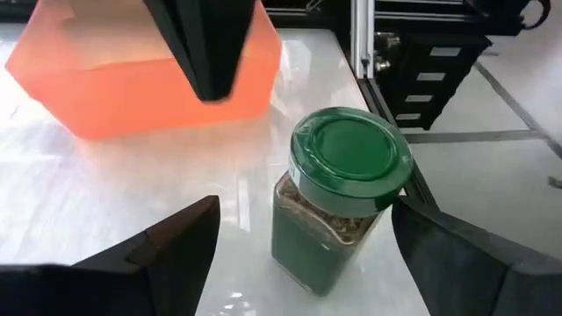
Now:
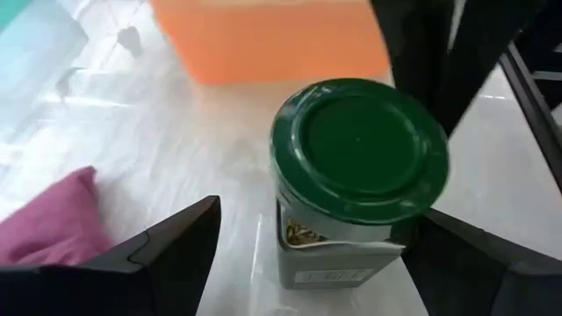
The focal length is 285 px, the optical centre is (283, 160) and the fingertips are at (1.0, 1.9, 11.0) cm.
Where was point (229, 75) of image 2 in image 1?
[115, 129]
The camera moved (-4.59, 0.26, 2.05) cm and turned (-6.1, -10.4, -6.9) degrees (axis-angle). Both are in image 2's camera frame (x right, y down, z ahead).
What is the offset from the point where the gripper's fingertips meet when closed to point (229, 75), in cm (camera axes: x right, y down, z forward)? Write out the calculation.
Same point in image 1: (115, 129)
Lens distortion: small
Without the rotation = (115, 129) rotated by (6.1, 10.4, 6.9) degrees = (182, 86)
Shift in x = 182 - 229 = -47 px
Pixels from centre = 182 - 283 = -101 px
Depth = (focal length * move right - pixels from centre * move ahead) / shift = (285 * (-4.59) - (-101) * 2.05) / (-47) = (-1308.15 - (-207.05)) / (-47) = -1101.1 / (-47) = 23.4 cm
Right of the camera = (x - centre x) * depth / focal length = (229 - 283) * 23.4 / 285 = -4.4 cm
Down from the camera = (y - centre y) * depth / focal length = (75 - 160) * 23.4 / 285 = -7.0 cm
Offset = (right, down, depth) - fingertips = (-4.4, -7.0, 23.4) - (1.0, 1.9, 11.0) = (-5.4, -8.9, 12.4) cm
Between the fingers? no
